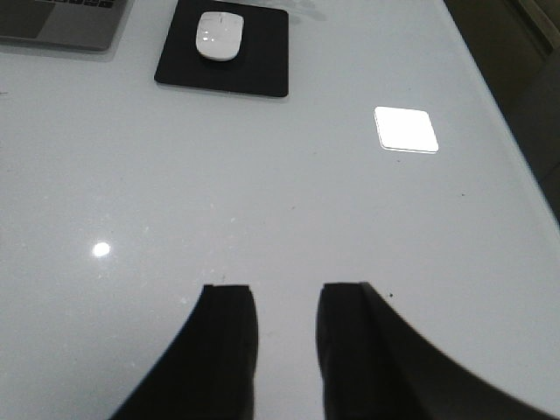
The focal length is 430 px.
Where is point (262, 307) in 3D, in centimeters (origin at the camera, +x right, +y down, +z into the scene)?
(-1.2, 9.0, 36.2)

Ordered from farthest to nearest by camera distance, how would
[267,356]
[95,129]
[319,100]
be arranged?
[319,100], [95,129], [267,356]

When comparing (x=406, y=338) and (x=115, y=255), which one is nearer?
(x=406, y=338)

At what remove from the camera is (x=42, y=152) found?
0.432 meters

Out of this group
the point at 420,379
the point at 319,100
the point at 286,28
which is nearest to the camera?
the point at 420,379

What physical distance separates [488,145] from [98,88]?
1.536 feet

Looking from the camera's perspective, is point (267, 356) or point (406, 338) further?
point (267, 356)

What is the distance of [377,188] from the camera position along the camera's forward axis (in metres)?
0.462

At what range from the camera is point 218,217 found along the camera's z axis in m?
0.412

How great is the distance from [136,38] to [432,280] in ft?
1.527

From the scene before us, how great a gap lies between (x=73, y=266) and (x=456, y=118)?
18.48 inches

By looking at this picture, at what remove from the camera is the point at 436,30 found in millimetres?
687

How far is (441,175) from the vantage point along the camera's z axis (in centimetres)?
48.7

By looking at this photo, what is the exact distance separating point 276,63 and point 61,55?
26.4 centimetres

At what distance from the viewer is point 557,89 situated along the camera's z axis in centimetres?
71.6

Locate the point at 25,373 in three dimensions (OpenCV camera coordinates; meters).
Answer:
(-0.179, 0.123, 0.309)

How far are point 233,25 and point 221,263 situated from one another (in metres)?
0.345

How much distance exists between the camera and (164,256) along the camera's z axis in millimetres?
379

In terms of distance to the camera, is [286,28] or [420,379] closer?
[420,379]

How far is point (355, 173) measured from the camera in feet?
1.547

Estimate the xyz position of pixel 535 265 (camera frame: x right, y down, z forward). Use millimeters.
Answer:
(254, 64, 427)

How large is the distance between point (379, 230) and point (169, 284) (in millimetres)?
207

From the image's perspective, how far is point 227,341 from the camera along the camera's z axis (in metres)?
0.082
